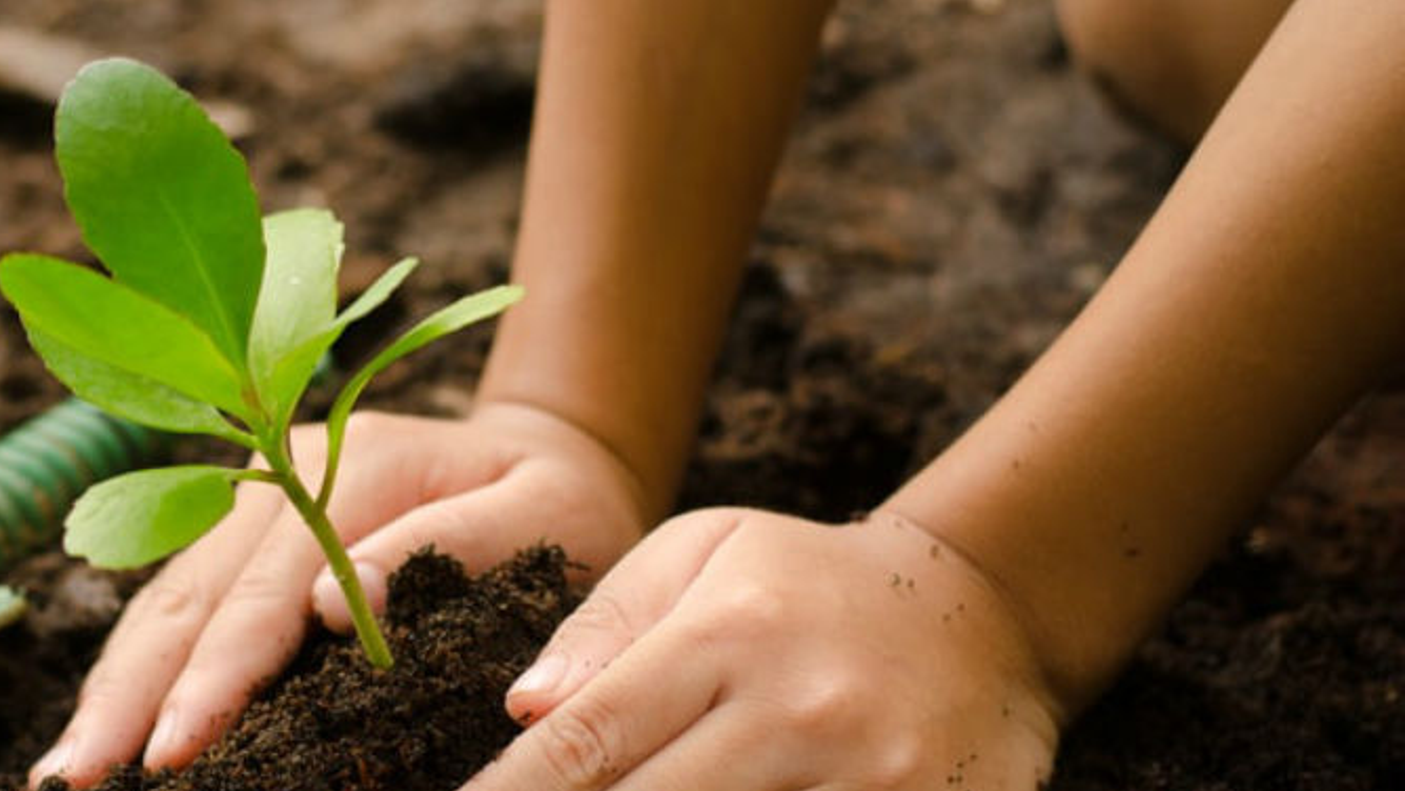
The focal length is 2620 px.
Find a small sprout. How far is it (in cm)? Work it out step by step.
Pixel: (198, 316)
Edges: (102, 64), (379, 665)
Apparent size = √((379 − 102)² + (665 − 64)²) = 662 px
Actual size ≈ 11.3 cm
Distance from the camera = focal length × actual size ÷ apparent size = 2620 × 11.3 ÷ 662 = 44.7 cm
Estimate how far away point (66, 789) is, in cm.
51.2
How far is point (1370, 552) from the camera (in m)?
0.62
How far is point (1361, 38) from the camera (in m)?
0.49
